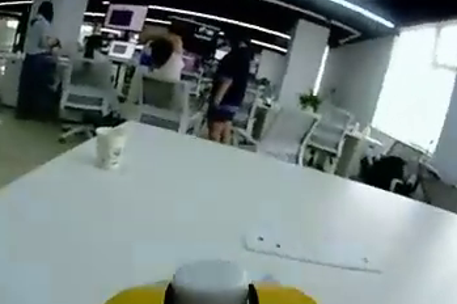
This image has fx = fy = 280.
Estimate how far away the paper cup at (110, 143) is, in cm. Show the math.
Actual size: about 8.7 cm
Opposite edges: (110, 129), (110, 168)
Size in pixels = 168 - 129 = 39 px
Distance from the camera = focal length * actual size / size in pixels = 280 * 8.7 / 39 = 62.5 cm
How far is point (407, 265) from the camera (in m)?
0.472
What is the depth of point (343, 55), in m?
5.270
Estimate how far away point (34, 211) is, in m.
0.388
